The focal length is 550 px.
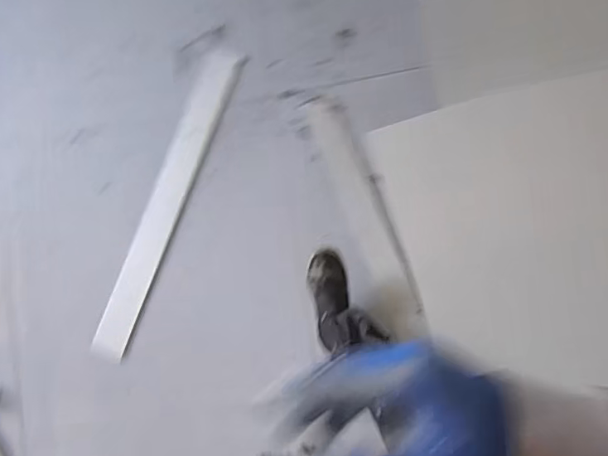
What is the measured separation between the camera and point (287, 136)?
1.419 metres

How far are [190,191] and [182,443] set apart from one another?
65.1cm

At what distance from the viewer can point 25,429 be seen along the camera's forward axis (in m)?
1.423

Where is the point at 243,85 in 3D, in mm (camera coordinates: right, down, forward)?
(-160, -373, 1432)

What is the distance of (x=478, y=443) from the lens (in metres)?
0.293

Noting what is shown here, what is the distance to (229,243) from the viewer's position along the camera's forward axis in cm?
142.9

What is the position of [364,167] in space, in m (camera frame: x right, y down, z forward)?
(0.156, -0.154, 1.402)

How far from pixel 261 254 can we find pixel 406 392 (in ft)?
3.746

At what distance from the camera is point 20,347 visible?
4.721ft

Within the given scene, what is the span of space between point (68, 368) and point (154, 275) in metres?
0.332

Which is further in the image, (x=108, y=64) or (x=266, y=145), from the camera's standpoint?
(x=108, y=64)

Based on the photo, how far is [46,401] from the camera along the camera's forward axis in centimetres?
142.7

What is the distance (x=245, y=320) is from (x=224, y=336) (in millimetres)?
68

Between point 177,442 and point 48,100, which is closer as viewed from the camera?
point 177,442

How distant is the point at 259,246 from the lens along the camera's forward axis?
1.433 m

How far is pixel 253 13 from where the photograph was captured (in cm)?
145.4

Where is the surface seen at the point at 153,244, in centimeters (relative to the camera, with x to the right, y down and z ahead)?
(-39.2, 4.2, 142.3)

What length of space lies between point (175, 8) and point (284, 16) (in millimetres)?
365

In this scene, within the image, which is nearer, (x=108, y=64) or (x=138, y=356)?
(x=138, y=356)

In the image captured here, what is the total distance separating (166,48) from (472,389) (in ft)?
4.929

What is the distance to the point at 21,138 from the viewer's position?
61.10 inches
